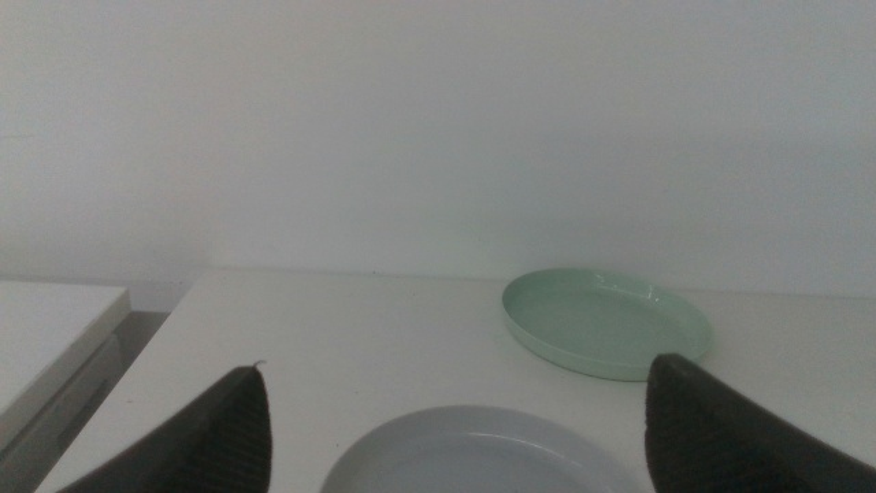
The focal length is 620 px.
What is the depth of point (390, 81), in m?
0.582
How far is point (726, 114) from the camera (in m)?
0.603
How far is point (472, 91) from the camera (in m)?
0.588
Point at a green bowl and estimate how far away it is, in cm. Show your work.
Pixel: (594, 319)
Edge pixels: (505, 304), (709, 345)
Apparent span = sqrt((709 - 505)^2 + (345 - 304)^2) = 208 px
Physical span ≈ 18.1 cm
Distance from the camera = focal length * physical span / apparent span = 620 * 18.1 / 208 = 54.0 cm
